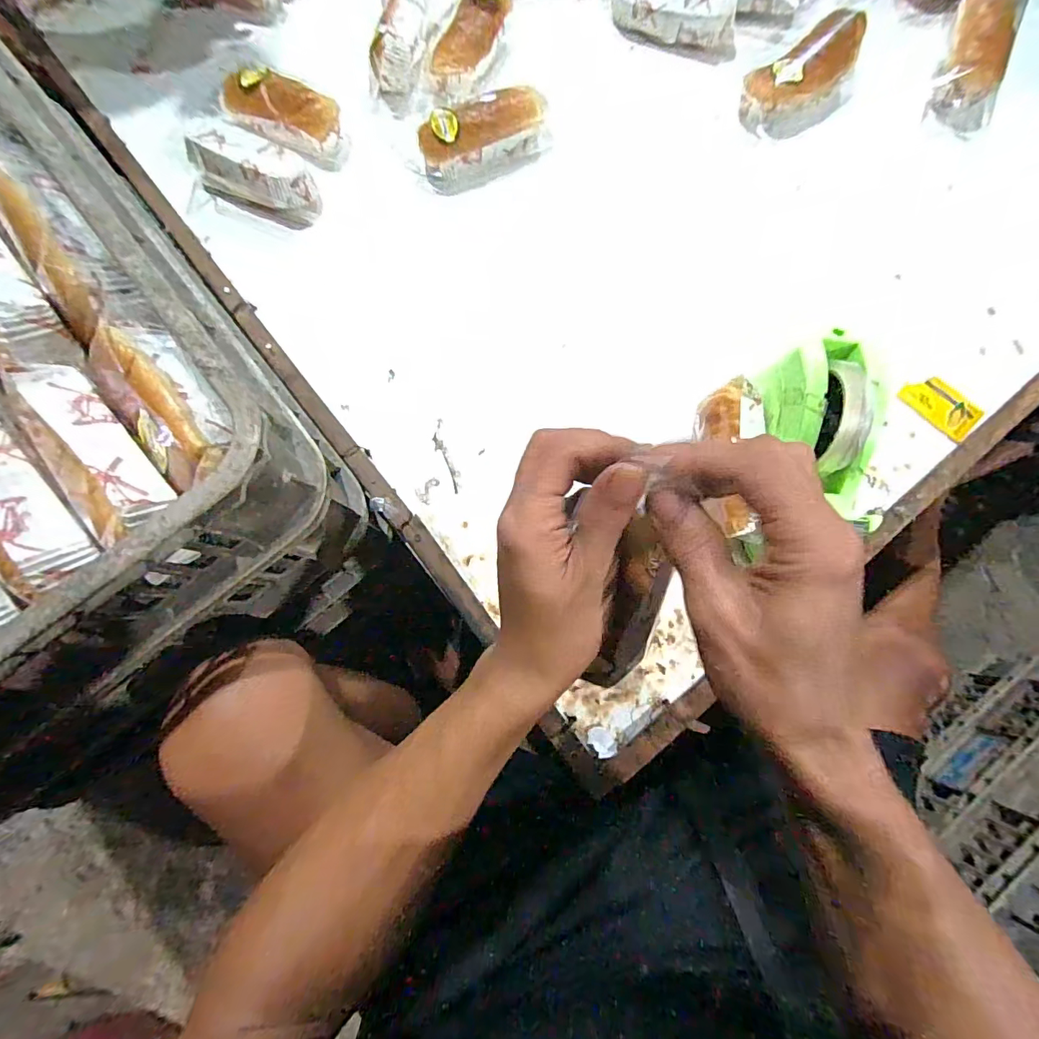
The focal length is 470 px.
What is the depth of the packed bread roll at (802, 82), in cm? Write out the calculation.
Edges: (740, 121), (866, 28)
Real size ≈ 17.7 cm
Apparent size = √((866 − 740)² + (121 − 28)²) = 157 px
Distance from the camera = focal length × real size ÷ apparent size = 470 × 17.7 ÷ 157 = 53.0 cm
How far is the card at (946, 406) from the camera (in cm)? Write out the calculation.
Edges: (906, 384), (970, 433)
Real size ≈ 8.2 cm
Apparent size = √((970 − 906)² + (433 − 384)²) = 81 px
Distance from the camera = focal length × real size ÷ apparent size = 470 × 8.2 ÷ 81 = 47.6 cm
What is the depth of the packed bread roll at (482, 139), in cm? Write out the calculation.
Edges: (421, 159), (546, 119)
Real size ≈ 14.5 cm
Apparent size = √((546 − 421)² + (159 − 119)²) = 131 px
Distance from the camera = focal length × real size ÷ apparent size = 470 × 14.5 ÷ 131 = 52.0 cm
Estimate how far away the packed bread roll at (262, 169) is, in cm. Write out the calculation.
Edges: (184, 141), (322, 205)
Real size ≈ 16.3 cm
Apparent size = √((322 − 184)² + (205 − 141)²) = 152 px
Distance from the camera = focal length × real size ÷ apparent size = 470 × 16.3 ÷ 152 = 50.4 cm
